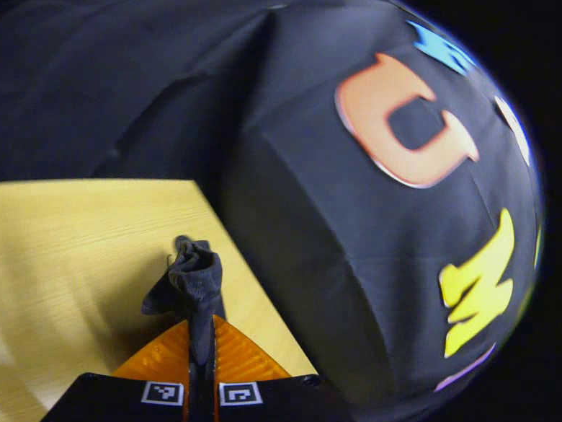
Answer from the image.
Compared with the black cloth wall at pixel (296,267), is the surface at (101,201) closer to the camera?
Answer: Yes
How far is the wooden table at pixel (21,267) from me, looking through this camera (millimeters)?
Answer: 92 millimeters
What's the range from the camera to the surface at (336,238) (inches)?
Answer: 16.4 inches
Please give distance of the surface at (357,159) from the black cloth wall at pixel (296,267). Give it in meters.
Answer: 0.258 meters
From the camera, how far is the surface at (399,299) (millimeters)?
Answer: 401 millimeters
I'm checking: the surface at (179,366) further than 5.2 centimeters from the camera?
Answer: Yes
